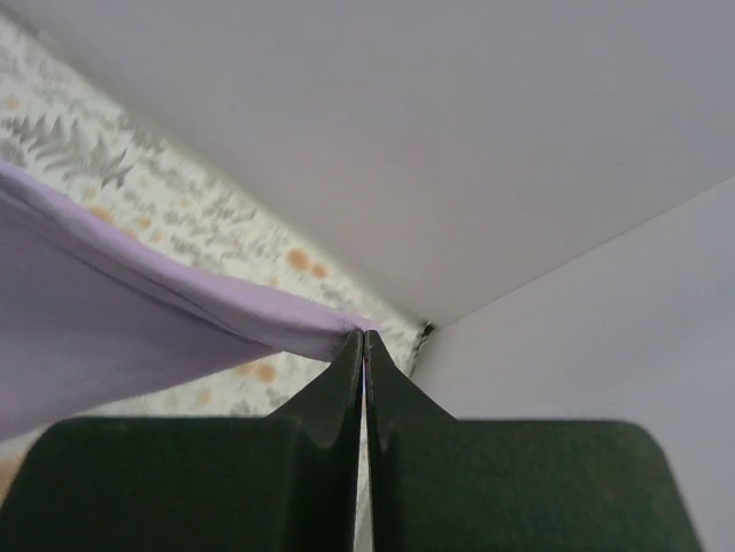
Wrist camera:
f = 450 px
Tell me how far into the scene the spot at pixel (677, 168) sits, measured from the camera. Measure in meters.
about 0.516 m
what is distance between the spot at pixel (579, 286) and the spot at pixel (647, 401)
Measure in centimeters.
about 21.3 cm
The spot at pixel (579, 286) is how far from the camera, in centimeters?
about 59.9 cm
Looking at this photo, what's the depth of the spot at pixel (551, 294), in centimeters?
about 63.7 cm
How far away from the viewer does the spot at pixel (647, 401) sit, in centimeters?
about 41.5 cm
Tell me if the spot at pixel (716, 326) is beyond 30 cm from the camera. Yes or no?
yes
